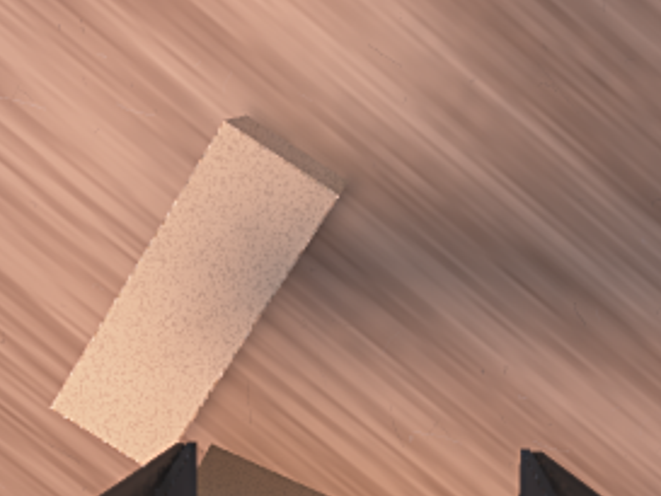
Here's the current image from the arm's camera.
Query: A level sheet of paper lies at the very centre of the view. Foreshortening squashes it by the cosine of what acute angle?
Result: 13°.
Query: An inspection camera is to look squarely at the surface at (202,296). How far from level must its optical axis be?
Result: 90°.
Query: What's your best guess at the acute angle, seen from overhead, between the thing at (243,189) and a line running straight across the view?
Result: 57°.
